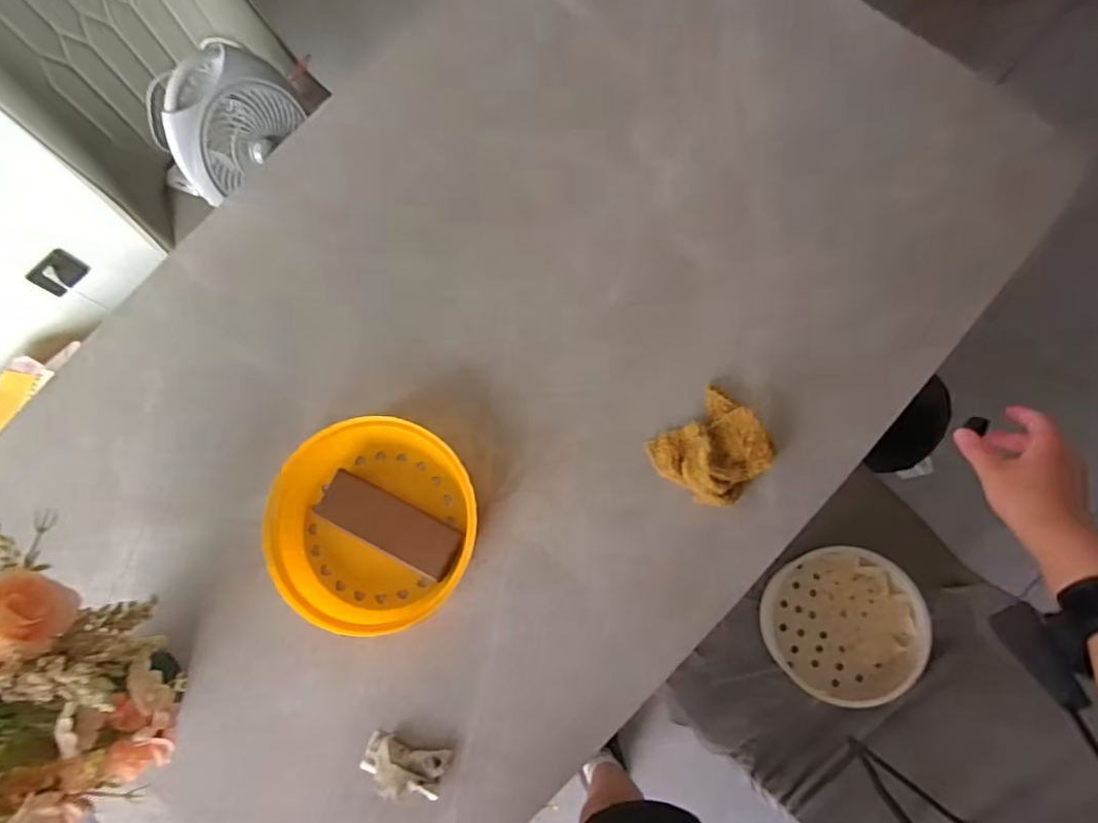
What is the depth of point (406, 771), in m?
0.565
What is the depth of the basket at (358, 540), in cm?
61.1
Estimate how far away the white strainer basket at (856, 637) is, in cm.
78.6
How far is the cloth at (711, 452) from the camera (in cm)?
59.8
